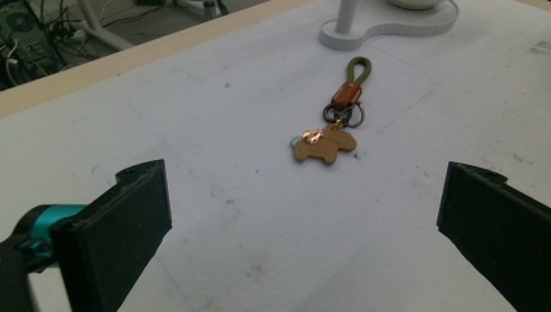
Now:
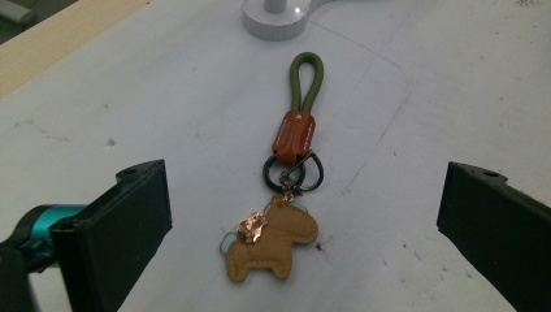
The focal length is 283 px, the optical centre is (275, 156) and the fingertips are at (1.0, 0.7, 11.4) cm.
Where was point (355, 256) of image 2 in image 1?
[380, 165]
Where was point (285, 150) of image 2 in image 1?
[339, 100]
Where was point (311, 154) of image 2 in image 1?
[357, 103]
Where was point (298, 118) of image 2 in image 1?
[351, 86]
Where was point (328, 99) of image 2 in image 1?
[372, 84]
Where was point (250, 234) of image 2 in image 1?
[311, 137]
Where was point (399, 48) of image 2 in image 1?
[429, 65]
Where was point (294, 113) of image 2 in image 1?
[348, 83]
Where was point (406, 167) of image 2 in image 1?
[424, 127]
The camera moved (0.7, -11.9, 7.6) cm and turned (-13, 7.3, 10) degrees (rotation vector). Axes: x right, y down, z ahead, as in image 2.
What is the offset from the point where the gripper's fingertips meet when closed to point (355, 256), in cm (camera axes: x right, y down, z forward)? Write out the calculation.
In image 1: (380, 165)
Lens distortion: small
Corrected for the turn = (380, 165) rotated by (13, -7.3, -10) degrees = (337, 86)
Disparity in y = 86 - 256 = -170 px
Pixels from centre = 86 - 156 = -70 px
Depth = (focal length · move down - pixels from centre · move ahead) / disparity = (283 · (-11.9) - (-70) · 7.6) / (-170) = (-3367.7 - (-532)) / (-170) = -2835.7 / (-170) = 16.7 cm
Right of the camera = (x - centre x) · depth / focal length = (355 - 275) · 16.7 / 283 = 4.7 cm
Down from the camera = (y - centre y) · depth / focal length = (256 - 156) · 16.7 / 283 = 5.9 cm
Offset = (right, down, depth) - fingertips = (4.7, 5.9, 16.7) - (1.0, 0.7, 11.4) = (3.7, 5.2, 5.3) cm
Between the fingers? no
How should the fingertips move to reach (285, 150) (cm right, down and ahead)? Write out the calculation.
In image 1: (339, 100)
Lens distortion: small
Corrected for the turn = (339, 100) rotated by (13, -7.3, -10) degrees = (288, 23)
Disparity in y = 23 - 150 = -127 px
Pixels from centre = 23 - 156 = -133 px
Depth = (focal length · move down - pixels from centre · move ahead) / disparity = (283 · (-11.9) - (-133) · 7.6) / (-127) = (-3367.7 - (-1010.8)) / (-127) = -2356.9 / (-127) = 18.6 cm
Right of the camera = (x - centre x) · depth / focal length = (285 - 275) · 18.6 / 283 = 0.7 cm
Down from the camera = (y - centre y) · depth / focal length = (150 - 156) · 18.6 / 283 = -0.4 cm
Offset = (right, down, depth) - fingertips = (0.7, -0.4, 18.6) - (1.0, 0.7, 11.4) = (-0.3, -1.1, 7.2) cm
Between the fingers? no
